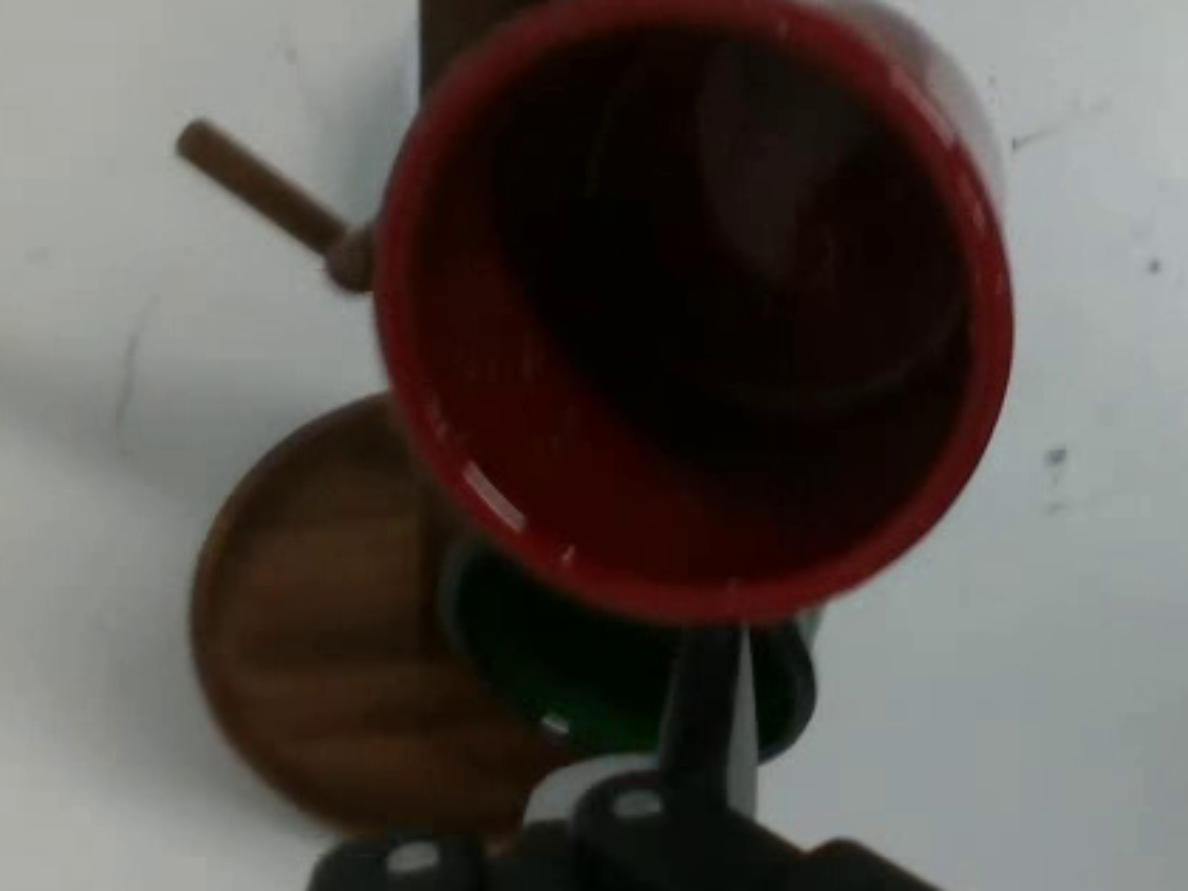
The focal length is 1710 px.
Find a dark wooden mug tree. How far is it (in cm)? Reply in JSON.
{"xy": [335, 683], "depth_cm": 44.5}
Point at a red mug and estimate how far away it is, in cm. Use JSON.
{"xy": [691, 272], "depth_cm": 34.6}
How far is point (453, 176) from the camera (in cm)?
26.1
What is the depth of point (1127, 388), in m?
0.594
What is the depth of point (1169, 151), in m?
0.664
